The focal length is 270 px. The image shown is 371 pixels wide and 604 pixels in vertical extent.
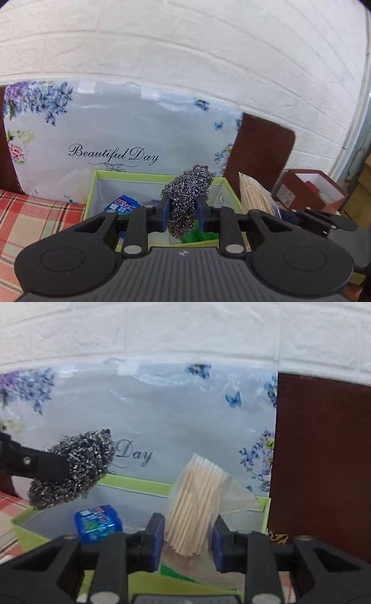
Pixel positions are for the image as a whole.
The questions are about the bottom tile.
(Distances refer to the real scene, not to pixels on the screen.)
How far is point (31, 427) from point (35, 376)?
0.09 m

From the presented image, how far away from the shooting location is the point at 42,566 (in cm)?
7.3

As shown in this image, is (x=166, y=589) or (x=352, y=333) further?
(x=352, y=333)

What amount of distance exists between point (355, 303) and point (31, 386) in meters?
0.49

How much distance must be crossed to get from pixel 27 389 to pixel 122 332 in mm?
198

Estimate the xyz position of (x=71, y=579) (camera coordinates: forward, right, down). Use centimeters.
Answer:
(7.2, -3.4, 3.8)

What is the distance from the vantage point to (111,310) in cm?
34.6

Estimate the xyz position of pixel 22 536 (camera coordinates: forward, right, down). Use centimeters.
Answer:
(27.3, -19.2, 9.9)

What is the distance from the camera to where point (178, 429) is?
0.35 metres

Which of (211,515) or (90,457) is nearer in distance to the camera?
(211,515)

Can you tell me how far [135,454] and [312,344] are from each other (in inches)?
10.73

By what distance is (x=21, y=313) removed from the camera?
0.39m

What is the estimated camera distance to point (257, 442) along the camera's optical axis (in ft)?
1.05

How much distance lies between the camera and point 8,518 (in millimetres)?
423

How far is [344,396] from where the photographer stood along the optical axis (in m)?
0.27

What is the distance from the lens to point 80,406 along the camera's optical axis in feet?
1.25

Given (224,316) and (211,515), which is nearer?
(211,515)
